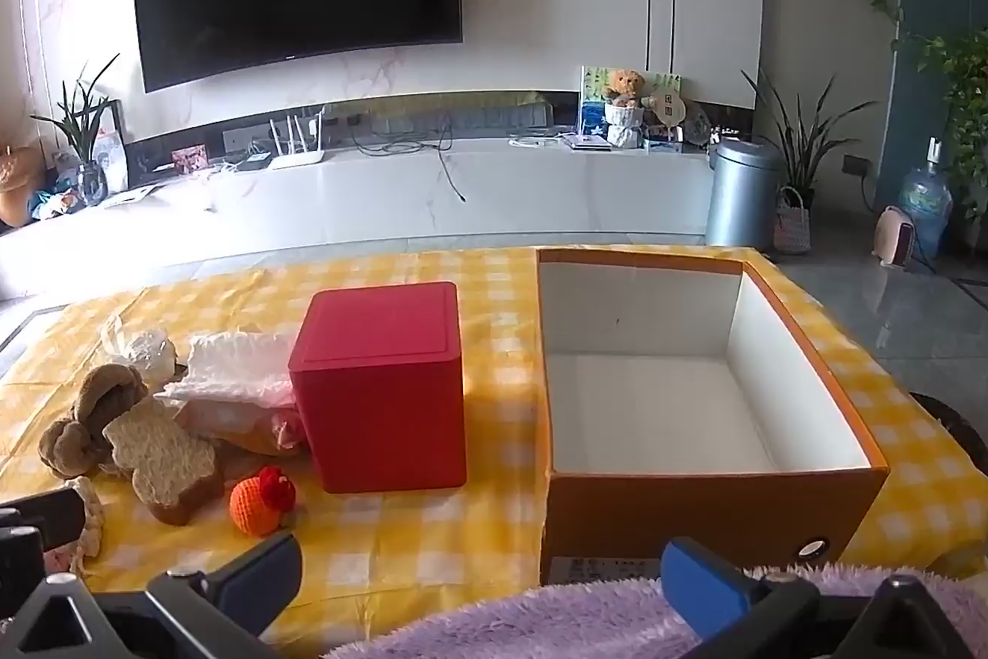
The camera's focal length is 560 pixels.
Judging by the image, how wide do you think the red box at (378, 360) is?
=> 11.4 cm
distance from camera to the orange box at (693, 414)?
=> 49.5 cm
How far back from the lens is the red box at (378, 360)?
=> 36.4 cm
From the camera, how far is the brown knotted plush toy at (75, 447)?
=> 40.4 cm
